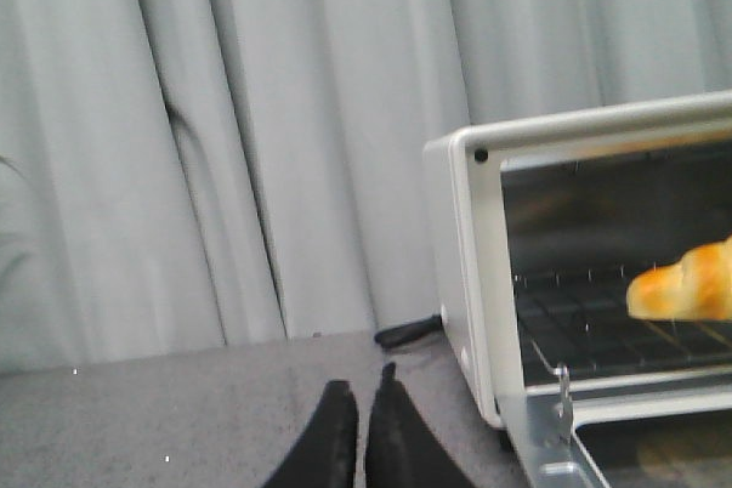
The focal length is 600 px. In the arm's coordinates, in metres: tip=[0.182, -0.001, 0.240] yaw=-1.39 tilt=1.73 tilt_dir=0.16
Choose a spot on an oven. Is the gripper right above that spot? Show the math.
Oven: pixel (623, 412)
Going straight down, the gripper lands: below the picture
Error right in the picture ≈ 0.133 m
Error up in the picture ≈ 0.195 m
Picture right, in the arm's axes = (cos(yaw), sin(yaw)) = (cos(-1.39), sin(-1.39)) = (0.180, -0.984)
Picture up, in the arm's axes = (-sin(yaw), cos(yaw)) = (0.984, 0.180)
Move = error right × picture right + error up × picture up = 0.133 × (0.180, -0.984) + 0.195 × (0.984, 0.180) = (0.216, -0.096) m
Target = tip + move = (0.182, -0.001) + (0.216, -0.096) = (0.398, -0.097) m
Distance to move = √(0.216² + (-0.096)²) = 0.236 m
Lined up (within 0.02 m)? 0.236 ≥ 0.02, so no
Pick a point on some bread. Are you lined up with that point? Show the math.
Bread: pixel (707, 287)
Going straight down, the gripper lands: below the picture
Error right in the picture ≈ 0.183 m
Error up in the picture ≈ 0.201 m
Picture right, in the arm's axes = (cos(yaw), sin(yaw)) = (cos(-1.39), sin(-1.39)) = (0.180, -0.984)
Picture up, in the arm's axes = (-sin(yaw), cos(yaw)) = (0.984, 0.180)
Move = error right × picture right + error up × picture up = 0.183 × (0.180, -0.984) + 0.201 × (0.984, 0.180) = (0.231, -0.144) m
Target = tip + move = (0.182, -0.001) + (0.231, -0.144) = (0.413, -0.145) m
Distance to move = √(0.231² + (-0.144)²) = 0.272 m
Lined up (within 0.02 m)? 0.272 ≥ 0.02, so no
